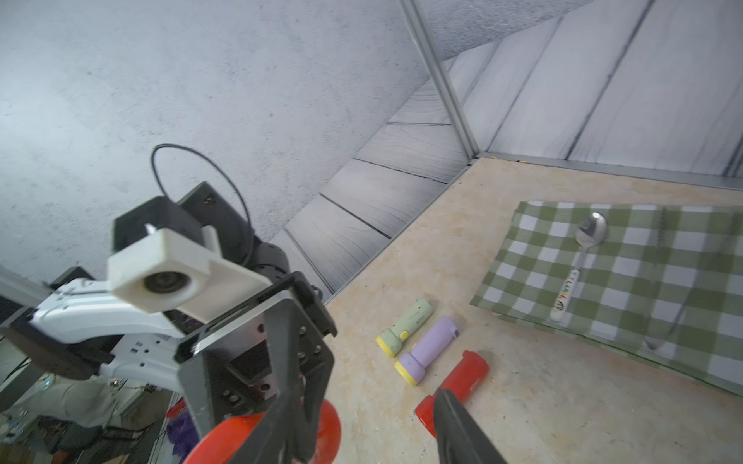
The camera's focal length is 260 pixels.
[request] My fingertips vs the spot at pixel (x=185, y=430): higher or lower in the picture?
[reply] In the picture, the fingertips appear higher than the spot at pixel (x=185, y=430).
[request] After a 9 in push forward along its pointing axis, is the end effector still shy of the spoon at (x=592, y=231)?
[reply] yes
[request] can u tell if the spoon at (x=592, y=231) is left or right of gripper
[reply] The answer is right.
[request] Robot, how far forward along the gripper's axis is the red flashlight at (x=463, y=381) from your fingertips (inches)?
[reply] Roughly 7.3 in.
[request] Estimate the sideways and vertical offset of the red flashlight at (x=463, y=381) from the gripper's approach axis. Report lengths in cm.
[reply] It's 13.2 cm to the right and 23.1 cm down in the gripper's frame.
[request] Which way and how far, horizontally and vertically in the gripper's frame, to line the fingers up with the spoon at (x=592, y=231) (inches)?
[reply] The in-plane displacement from the gripper axis to the spoon at (x=592, y=231) amounts to 13.1 in to the right and 2.5 in down.
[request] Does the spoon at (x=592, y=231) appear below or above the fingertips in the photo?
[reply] In the photo, the spoon at (x=592, y=231) is above the fingertips.
